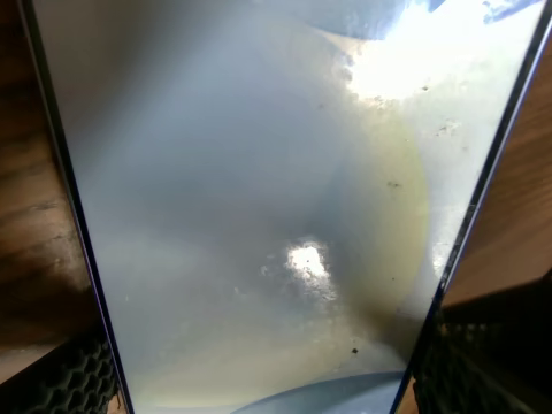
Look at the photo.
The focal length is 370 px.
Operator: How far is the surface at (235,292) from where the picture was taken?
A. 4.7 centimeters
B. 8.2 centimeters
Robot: B. 8.2 centimeters
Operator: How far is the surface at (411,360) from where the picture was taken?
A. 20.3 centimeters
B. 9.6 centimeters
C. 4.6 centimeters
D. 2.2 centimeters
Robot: B. 9.6 centimeters
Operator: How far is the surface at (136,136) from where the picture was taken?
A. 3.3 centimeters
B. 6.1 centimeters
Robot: B. 6.1 centimeters
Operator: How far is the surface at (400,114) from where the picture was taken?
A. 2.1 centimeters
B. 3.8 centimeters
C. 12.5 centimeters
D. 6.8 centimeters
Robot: D. 6.8 centimeters
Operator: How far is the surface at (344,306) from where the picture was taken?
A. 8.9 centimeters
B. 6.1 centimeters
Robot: A. 8.9 centimeters
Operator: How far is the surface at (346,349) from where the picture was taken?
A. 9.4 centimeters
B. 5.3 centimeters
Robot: A. 9.4 centimeters
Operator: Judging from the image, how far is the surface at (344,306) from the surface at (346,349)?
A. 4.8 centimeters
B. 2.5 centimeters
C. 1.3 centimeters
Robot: C. 1.3 centimeters
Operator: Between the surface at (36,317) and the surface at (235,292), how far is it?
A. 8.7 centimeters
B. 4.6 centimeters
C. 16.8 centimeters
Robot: B. 4.6 centimeters
